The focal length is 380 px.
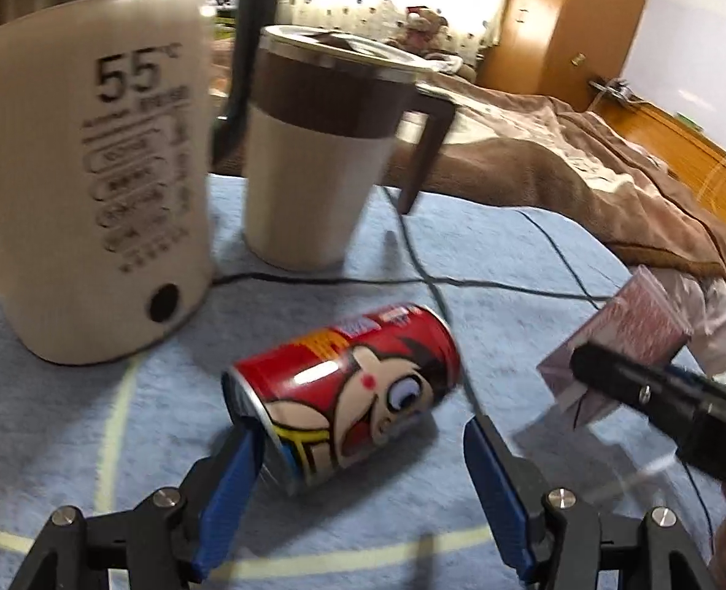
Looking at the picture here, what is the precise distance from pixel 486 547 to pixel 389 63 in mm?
214

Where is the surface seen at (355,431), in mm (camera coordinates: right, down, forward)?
(-2, 44, 115)

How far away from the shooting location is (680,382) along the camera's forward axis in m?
0.093

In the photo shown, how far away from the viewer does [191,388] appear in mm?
151

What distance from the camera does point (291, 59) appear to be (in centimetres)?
14.3

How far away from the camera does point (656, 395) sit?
0.099 m

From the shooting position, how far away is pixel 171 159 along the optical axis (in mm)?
130

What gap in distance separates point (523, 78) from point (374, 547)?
2315 mm

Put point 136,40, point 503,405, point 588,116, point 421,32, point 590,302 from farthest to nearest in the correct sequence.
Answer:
point 421,32 → point 588,116 → point 590,302 → point 503,405 → point 136,40

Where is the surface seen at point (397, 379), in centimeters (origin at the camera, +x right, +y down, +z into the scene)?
(1.2, 2.9, 12.7)

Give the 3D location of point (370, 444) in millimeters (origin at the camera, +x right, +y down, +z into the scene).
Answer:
(3, 51, 122)

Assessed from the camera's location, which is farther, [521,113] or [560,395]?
[521,113]

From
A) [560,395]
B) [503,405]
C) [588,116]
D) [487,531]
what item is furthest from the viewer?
[588,116]

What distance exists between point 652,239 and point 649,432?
1.855ft

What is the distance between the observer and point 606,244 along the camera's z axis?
1.760ft

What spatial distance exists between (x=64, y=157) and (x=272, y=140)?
102 mm

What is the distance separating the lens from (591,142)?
1.300 meters

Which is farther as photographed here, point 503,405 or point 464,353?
point 464,353

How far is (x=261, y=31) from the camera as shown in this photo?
0.186 metres

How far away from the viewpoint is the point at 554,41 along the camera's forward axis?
1490 millimetres

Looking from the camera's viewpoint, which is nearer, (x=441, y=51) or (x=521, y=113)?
(x=521, y=113)

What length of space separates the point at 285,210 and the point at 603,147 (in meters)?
1.575

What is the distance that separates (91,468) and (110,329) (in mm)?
63
